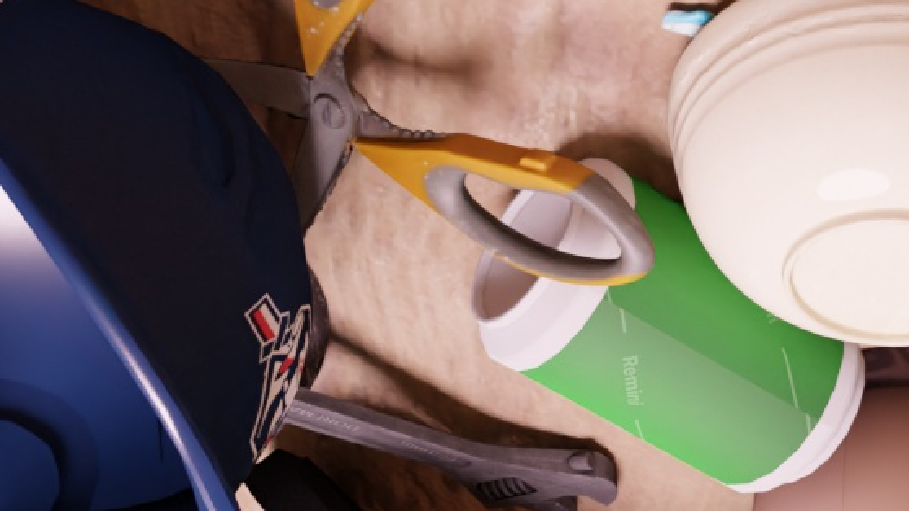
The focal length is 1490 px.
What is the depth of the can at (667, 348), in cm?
58.3
